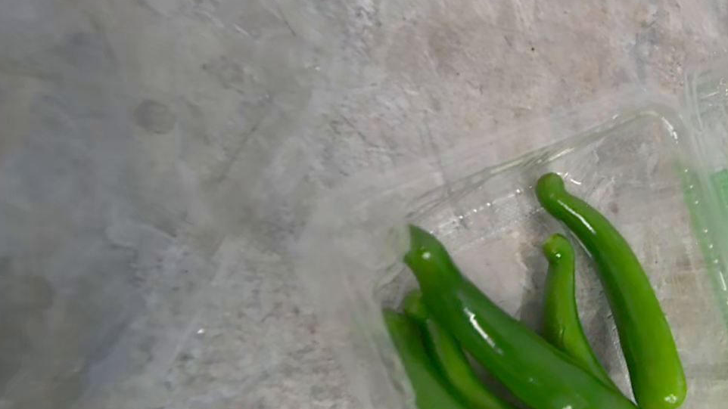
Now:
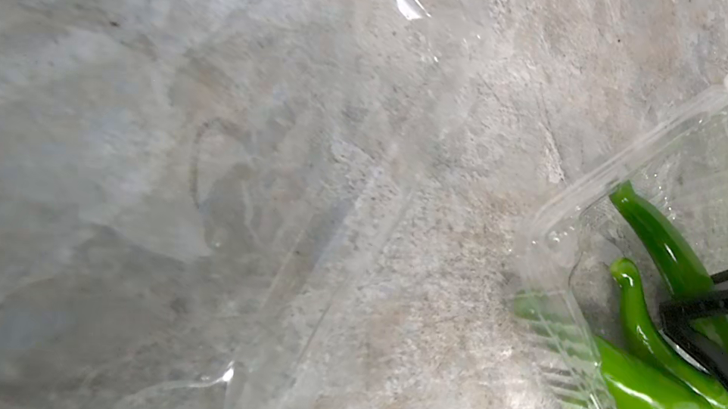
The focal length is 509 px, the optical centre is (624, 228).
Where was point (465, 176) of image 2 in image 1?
[316, 242]
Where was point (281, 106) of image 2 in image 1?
[20, 183]
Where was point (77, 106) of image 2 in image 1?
out of view
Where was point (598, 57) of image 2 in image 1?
[505, 71]
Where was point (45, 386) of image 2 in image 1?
out of view
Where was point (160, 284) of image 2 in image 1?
out of view
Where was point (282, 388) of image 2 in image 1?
out of view
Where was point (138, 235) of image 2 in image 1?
out of view
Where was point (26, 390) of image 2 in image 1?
out of view
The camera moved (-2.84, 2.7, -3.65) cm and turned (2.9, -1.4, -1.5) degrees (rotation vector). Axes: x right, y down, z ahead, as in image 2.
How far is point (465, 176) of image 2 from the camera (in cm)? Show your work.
Match in image 1: (316, 242)
Lens distortion: small
Without the rotation = (316, 242) rotated by (-2.9, 1.4, 1.5) degrees = (331, 260)
Disparity in x = 331 - 465 = -134 px
Pixels from centre = 331 - 624 = -293 px
Depth = (focal length * move right - pixels from centre * move ahead) / disparity = (509 * (-2.84) - (-293) * (-3.65)) / (-134) = (-1445.56 - 1069.45) / (-134) = -2515.01 / (-134) = 18.8 cm
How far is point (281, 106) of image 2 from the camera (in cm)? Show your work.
Match in image 1: (20, 183)
Lens distortion: small
Without the rotation = (20, 183) rotated by (-2.9, 1.4, 1.5) degrees = (52, 195)
Disparity in x = 52 - 281 = -229 px
Pixels from centre = 52 - 624 = -572 px
Depth = (focal length * move right - pixels from centre * move ahead) / disparity = (509 * (-2.84) - (-572) * (-3.65)) / (-229) = (-1445.56 - 2087.8) / (-229) = -3533.36 / (-229) = 15.4 cm
